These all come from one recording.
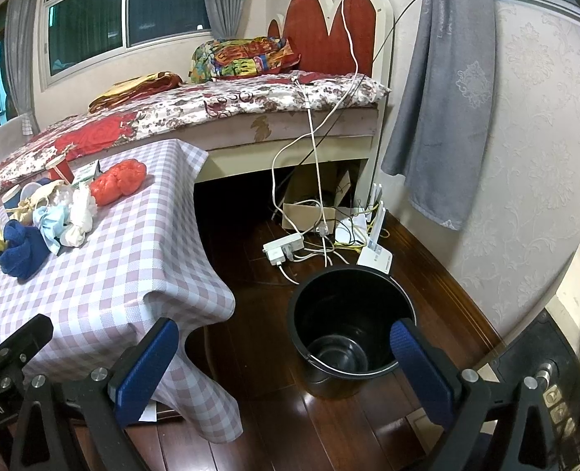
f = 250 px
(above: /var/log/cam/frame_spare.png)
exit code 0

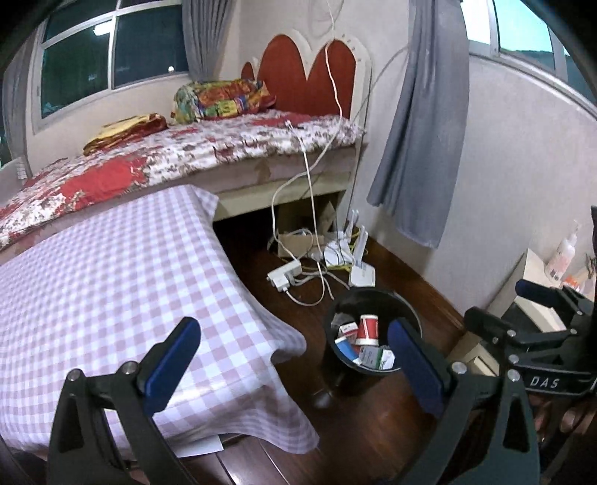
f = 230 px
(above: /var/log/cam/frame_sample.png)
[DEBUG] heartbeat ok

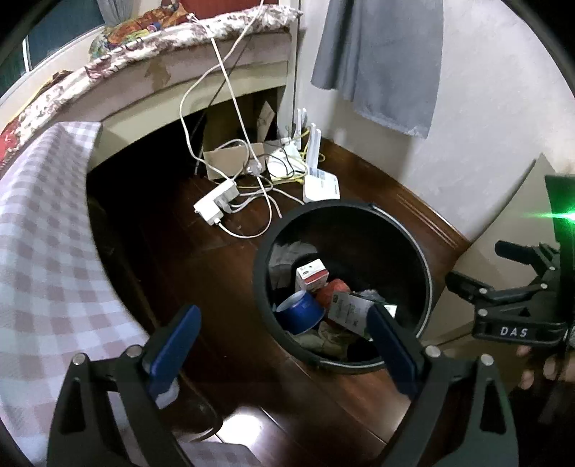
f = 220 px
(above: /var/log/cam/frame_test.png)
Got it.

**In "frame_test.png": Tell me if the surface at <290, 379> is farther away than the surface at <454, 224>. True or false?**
False

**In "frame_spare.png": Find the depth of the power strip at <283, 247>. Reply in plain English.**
Its depth is about 826 millimeters.

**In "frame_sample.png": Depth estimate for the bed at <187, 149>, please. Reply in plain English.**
556 millimeters or so.

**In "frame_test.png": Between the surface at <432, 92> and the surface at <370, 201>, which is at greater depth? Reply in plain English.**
The surface at <370, 201> is the farther one.

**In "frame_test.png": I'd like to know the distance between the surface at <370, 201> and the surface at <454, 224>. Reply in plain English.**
Estimated: 286 millimeters.

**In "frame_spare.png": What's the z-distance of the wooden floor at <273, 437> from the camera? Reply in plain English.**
Somewhere near 424 millimeters.

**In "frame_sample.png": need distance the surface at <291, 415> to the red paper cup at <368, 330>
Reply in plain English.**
About 383 millimeters, straight-line.

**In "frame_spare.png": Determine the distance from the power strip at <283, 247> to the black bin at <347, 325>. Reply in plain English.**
~345 millimeters

